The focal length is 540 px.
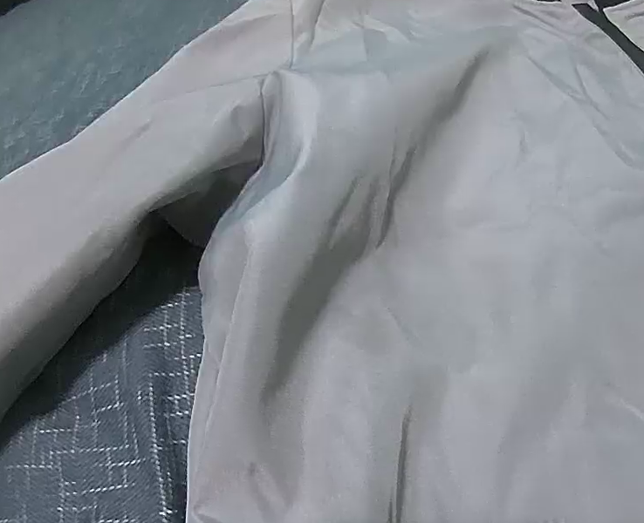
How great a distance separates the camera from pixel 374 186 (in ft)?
0.543

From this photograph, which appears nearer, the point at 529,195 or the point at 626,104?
the point at 529,195

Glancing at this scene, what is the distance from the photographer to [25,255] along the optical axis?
15.5 centimetres

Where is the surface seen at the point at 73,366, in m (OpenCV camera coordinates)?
(-0.088, 0.030, 0.174)

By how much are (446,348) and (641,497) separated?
0.069m

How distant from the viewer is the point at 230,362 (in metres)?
0.132

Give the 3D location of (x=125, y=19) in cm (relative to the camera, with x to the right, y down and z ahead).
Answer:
(-19.5, -23.2, 45.4)

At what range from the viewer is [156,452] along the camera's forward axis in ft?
0.484

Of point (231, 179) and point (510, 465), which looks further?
point (231, 179)

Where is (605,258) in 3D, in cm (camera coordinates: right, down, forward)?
(9.3, -0.4, 16.5)

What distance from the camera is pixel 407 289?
0.530 ft

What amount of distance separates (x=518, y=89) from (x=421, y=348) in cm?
14.6

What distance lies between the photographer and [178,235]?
8.15 inches

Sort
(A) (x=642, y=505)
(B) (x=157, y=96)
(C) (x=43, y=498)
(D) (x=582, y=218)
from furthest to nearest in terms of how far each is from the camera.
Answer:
(B) (x=157, y=96)
(D) (x=582, y=218)
(C) (x=43, y=498)
(A) (x=642, y=505)

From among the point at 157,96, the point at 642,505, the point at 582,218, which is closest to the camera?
the point at 642,505

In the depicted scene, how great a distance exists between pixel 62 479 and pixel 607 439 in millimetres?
163

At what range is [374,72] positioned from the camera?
7.91 inches

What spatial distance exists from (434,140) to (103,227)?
118mm

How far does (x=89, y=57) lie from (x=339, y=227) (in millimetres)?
360

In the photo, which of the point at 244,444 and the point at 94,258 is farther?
the point at 94,258

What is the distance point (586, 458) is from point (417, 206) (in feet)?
0.318

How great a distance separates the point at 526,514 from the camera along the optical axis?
0.116 metres

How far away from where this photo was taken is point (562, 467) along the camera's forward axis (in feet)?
0.402
